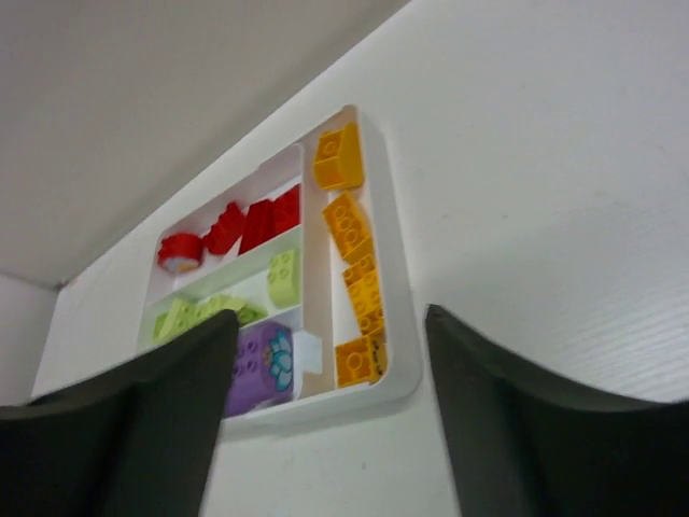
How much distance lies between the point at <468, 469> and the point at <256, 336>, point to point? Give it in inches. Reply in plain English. My estimate is 10.9 inches.
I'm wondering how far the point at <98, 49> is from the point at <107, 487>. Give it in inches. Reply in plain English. It comes to 22.3 inches.
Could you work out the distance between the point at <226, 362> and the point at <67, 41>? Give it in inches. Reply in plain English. I get 20.6 inches.
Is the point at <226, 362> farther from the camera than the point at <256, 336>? nope
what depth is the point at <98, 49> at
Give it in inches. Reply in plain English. The point at <98, 49> sits about 19.2 inches away.
